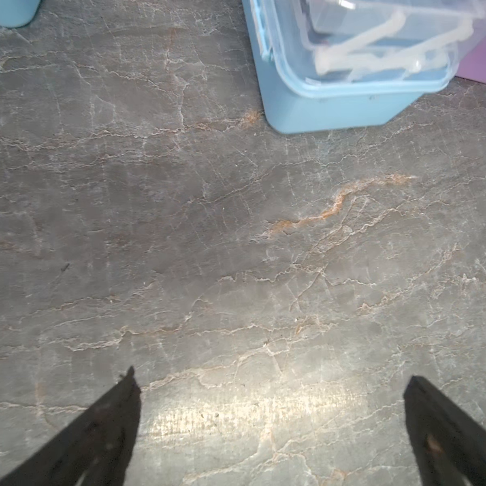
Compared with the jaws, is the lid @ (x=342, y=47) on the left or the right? Right.
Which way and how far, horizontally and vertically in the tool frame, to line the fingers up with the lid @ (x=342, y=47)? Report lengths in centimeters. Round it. 5 cm right and 11 cm up.
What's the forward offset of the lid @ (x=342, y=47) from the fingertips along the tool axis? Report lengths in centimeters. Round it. 13 cm.
